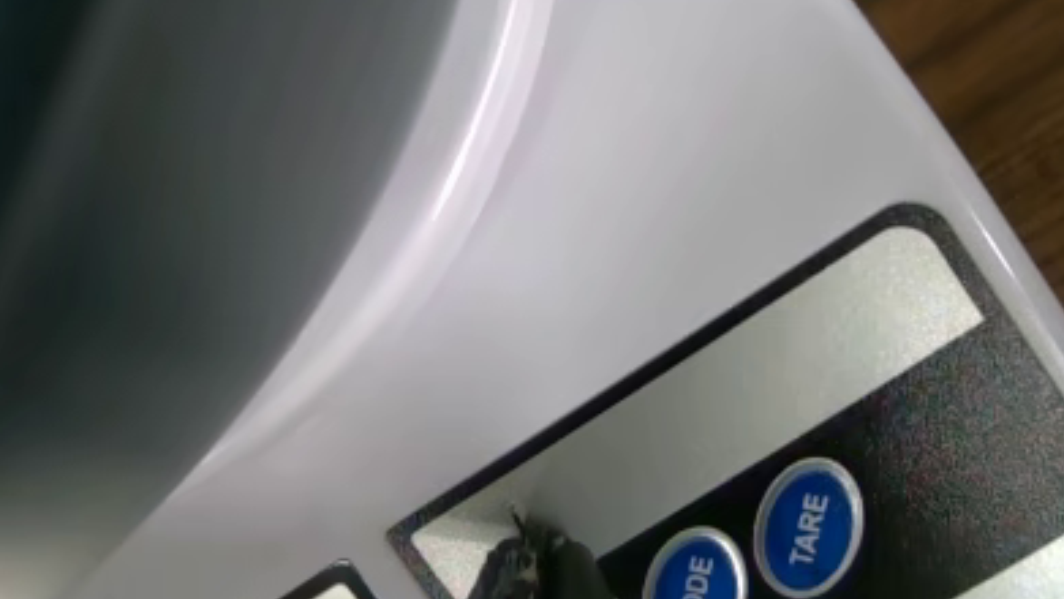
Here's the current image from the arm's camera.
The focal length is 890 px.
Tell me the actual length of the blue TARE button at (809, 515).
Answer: 15 mm
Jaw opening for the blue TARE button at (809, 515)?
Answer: 11 mm
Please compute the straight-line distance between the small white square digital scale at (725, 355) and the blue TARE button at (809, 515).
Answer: 19 mm
